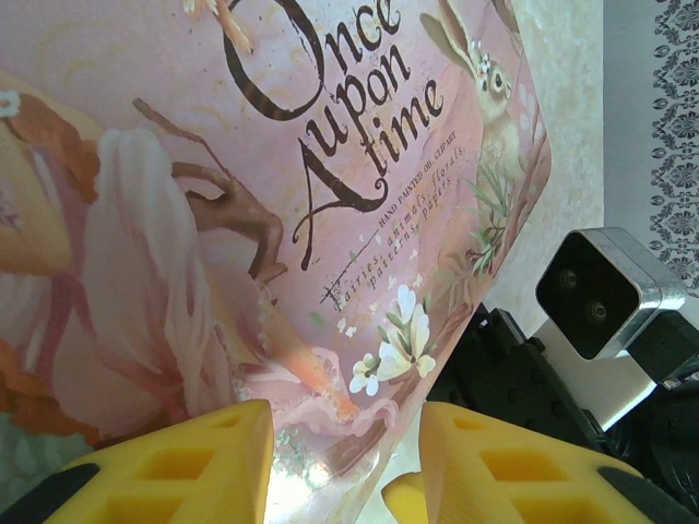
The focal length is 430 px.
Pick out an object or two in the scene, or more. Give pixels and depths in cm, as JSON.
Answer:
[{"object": "tin", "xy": [273, 218], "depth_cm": 9.4}]

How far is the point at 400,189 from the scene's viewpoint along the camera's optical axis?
0.404 feet

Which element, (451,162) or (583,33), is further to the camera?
(583,33)

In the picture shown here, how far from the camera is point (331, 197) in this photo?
105 mm

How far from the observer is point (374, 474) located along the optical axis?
0.126m

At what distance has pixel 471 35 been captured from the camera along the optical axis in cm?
14.2

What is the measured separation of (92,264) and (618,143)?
65.6 centimetres

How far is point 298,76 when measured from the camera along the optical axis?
0.312ft

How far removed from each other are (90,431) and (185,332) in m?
0.022

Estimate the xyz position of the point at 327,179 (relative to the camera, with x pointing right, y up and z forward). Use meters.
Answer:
(-0.004, 0.021, 0.104)

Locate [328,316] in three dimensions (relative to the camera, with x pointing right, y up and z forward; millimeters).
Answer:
(-4, -13, 108)

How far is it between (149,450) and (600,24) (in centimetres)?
60.4

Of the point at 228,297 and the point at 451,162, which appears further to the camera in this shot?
the point at 451,162

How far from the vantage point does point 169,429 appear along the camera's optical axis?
0.075 meters

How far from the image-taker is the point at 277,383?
0.099 m

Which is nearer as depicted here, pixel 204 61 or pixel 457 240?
pixel 204 61

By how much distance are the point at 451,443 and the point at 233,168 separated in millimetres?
65

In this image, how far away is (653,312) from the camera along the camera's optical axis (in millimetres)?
154
